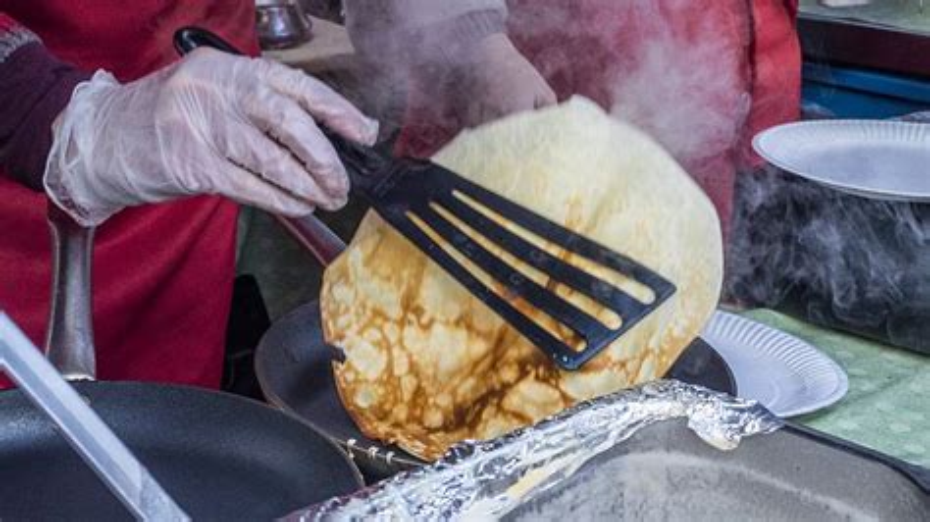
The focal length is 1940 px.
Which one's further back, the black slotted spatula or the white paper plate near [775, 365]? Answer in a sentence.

Checking the black slotted spatula against the white paper plate near [775, 365], the farther from the camera turns out to be the white paper plate.

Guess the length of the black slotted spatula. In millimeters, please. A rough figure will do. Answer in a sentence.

End to end, the black slotted spatula spans about 275 mm.

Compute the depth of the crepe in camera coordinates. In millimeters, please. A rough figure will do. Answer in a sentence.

The distance from the camera to the crepe is 1061 mm.

